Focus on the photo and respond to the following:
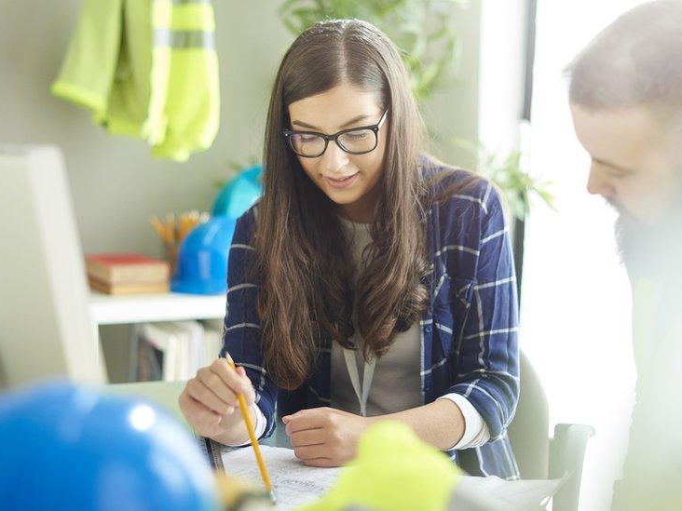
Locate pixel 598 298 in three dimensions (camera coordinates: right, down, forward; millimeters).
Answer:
(734, 122, 2540)

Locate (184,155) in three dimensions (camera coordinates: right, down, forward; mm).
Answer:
(-485, -310, 2777)

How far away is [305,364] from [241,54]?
190cm

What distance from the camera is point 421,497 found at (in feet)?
1.87

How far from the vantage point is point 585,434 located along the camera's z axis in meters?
1.25

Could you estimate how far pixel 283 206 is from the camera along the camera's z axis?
60.6 inches

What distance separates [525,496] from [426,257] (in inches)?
23.8

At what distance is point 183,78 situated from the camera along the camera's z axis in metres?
2.70

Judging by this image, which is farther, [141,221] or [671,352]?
[141,221]

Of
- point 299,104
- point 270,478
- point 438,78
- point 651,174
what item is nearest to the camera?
point 651,174

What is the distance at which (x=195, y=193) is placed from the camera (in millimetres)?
3164

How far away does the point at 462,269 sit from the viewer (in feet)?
5.04

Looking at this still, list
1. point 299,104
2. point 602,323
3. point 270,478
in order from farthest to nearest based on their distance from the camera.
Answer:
point 602,323
point 299,104
point 270,478

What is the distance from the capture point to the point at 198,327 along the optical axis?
8.90 feet

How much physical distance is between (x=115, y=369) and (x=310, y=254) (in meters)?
1.83

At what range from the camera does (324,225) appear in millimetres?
1598

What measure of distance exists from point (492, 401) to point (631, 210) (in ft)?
1.77

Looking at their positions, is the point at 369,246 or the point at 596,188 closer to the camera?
the point at 596,188

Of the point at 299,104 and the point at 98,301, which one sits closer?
the point at 299,104

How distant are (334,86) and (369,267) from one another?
1.04 feet

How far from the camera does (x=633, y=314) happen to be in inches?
46.5

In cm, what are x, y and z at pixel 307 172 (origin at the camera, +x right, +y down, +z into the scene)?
(-6, -14, 152)

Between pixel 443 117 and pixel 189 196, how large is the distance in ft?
3.07
